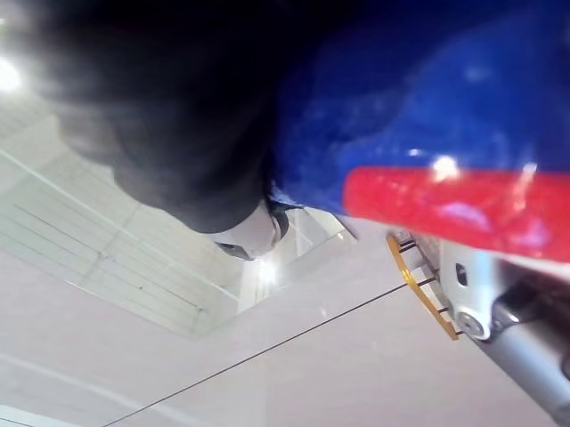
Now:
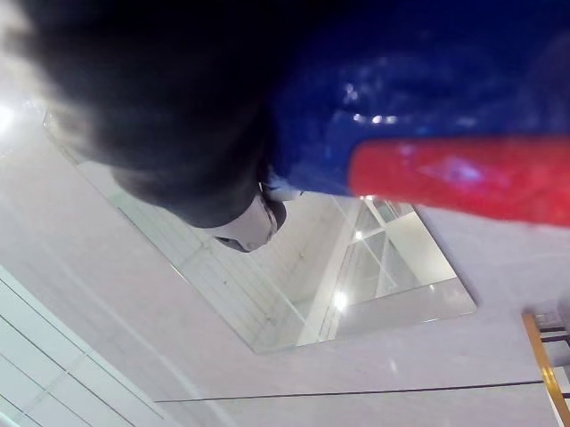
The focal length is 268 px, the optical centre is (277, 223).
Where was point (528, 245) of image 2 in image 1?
hidden
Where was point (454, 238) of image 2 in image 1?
hidden
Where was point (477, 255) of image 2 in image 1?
hidden
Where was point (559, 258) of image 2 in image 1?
hidden
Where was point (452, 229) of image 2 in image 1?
hidden
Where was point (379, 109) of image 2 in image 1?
on the gripper
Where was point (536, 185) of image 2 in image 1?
on the gripper
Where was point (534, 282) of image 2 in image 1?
hidden
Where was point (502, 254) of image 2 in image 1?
hidden
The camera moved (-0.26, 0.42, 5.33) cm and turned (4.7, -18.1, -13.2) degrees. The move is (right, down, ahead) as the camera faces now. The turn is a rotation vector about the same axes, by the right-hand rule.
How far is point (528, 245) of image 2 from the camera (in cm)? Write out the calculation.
Match in image 1: hidden, so can't triangulate
Estimated depth: about 35.5 cm
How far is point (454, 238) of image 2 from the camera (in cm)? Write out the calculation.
Match in image 1: hidden, so can't triangulate
Estimated depth: about 38.9 cm
